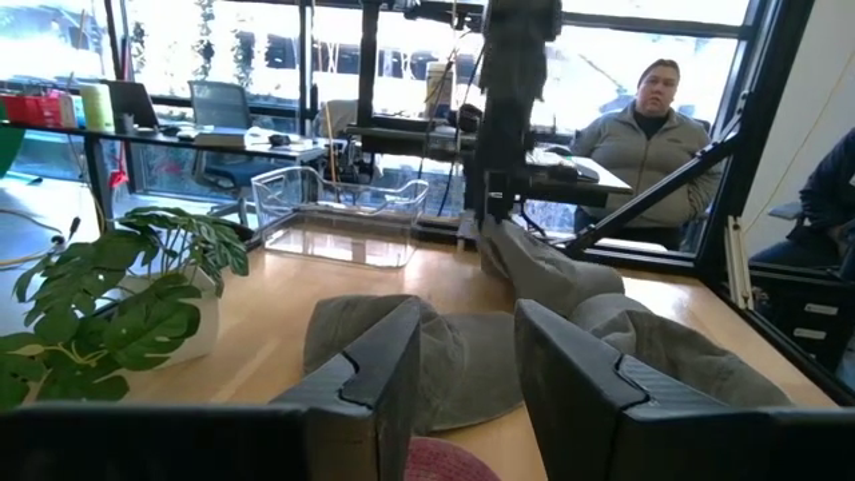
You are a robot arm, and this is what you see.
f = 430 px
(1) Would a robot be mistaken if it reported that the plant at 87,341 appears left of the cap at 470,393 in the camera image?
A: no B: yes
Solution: A
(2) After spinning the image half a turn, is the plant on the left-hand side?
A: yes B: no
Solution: B
